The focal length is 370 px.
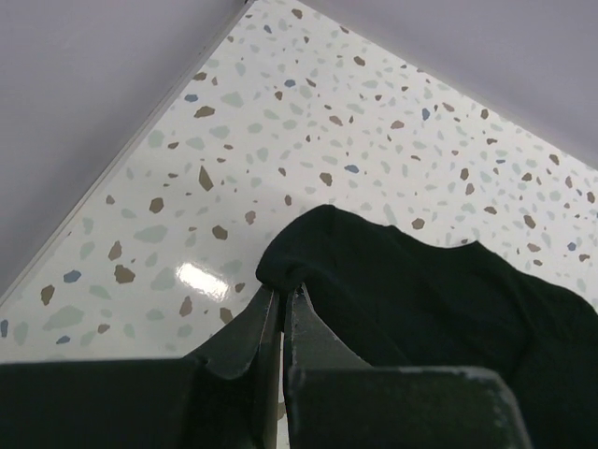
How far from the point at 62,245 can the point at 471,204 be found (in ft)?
1.62

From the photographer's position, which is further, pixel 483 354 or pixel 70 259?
pixel 483 354

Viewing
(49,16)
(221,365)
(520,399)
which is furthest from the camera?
(520,399)

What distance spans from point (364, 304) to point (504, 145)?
1.140 feet

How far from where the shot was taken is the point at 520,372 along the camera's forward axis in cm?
40.5

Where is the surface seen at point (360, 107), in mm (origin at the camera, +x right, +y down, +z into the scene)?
(76, -167, 504)

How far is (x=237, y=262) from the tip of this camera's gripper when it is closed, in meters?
0.26

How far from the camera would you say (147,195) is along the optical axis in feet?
1.32

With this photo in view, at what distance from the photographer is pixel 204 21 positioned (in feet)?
1.57

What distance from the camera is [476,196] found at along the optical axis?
1.633 feet

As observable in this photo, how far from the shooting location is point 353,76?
519 mm

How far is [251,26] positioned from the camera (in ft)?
1.67

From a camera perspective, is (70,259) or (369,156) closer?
(70,259)

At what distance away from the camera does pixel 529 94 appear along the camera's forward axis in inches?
21.54

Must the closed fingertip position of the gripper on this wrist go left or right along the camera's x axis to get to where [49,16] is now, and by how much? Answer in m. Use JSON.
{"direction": "left", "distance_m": 0.186}

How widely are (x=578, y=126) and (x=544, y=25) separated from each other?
0.18 metres

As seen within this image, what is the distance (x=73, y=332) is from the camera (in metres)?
0.35

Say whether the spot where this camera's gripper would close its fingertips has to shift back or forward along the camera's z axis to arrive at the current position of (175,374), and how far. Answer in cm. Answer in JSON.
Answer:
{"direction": "back", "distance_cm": 11.6}

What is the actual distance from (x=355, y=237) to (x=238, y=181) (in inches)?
5.95

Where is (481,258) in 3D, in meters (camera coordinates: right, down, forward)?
(0.214, 0.038, 0.438)

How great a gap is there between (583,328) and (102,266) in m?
0.56

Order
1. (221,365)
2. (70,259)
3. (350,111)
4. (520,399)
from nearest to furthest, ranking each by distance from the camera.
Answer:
1. (221,365)
2. (70,259)
3. (520,399)
4. (350,111)

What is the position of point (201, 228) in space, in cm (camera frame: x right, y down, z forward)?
(-11.5, 0.1, 40.3)

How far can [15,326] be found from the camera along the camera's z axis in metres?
0.34

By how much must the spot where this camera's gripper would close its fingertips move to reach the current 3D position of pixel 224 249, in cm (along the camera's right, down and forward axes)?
(-8.0, 0.0, 25.4)

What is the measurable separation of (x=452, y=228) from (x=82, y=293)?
0.43 m

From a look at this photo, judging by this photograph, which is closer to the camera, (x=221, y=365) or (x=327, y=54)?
(x=221, y=365)
